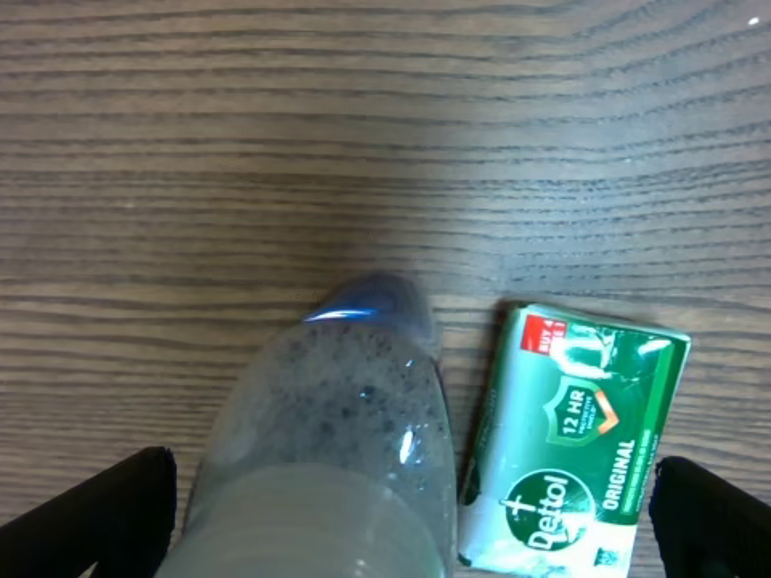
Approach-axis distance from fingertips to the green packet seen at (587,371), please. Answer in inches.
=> Close to 2.4in.
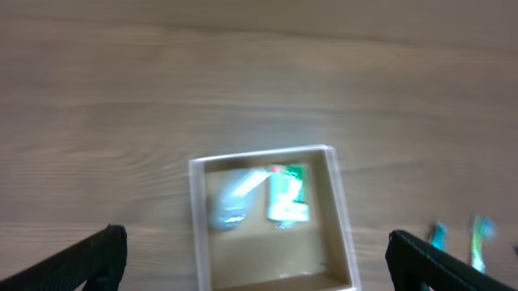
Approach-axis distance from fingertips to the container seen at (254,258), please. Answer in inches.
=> Close to 8.8in.
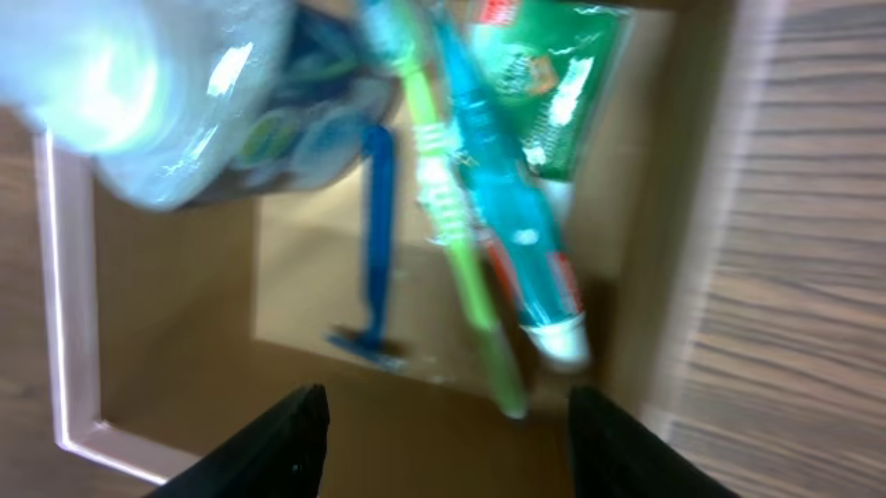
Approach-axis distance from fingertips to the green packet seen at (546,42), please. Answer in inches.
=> Close to 4.0in.
